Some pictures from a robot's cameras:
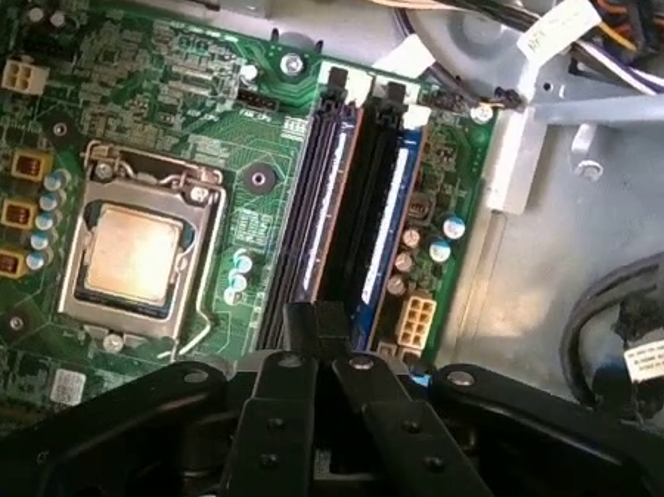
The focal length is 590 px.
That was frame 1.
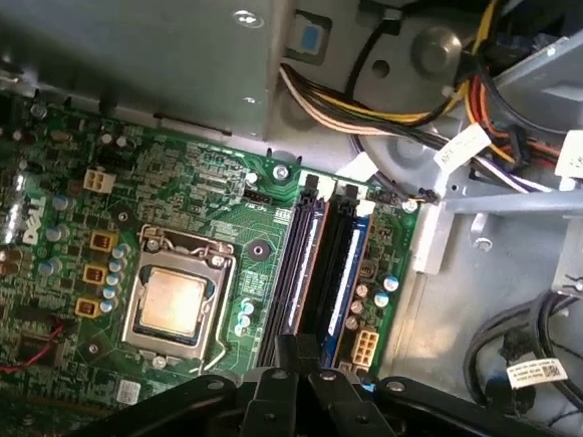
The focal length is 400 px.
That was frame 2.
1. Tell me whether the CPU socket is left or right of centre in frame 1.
left
